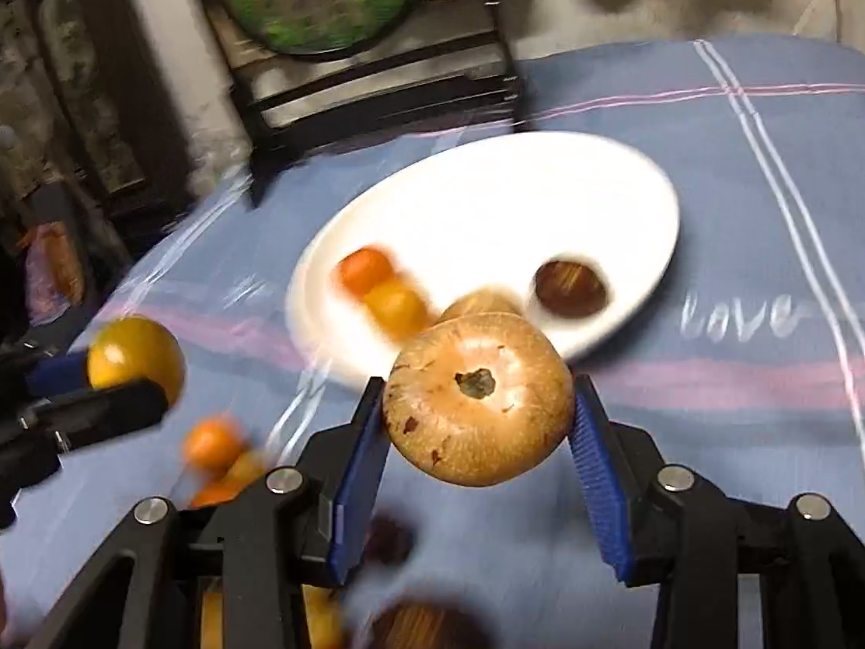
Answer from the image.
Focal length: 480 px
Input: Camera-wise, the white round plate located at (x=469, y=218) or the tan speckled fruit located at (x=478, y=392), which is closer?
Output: the tan speckled fruit
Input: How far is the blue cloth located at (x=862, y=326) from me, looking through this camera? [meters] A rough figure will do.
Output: 0.19 meters
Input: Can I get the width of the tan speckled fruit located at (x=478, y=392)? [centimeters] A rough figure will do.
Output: 4 centimeters
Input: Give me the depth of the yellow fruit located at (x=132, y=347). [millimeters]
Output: 126 millimeters
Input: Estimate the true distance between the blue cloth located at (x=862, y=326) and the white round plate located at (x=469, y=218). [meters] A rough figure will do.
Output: 0.28 meters
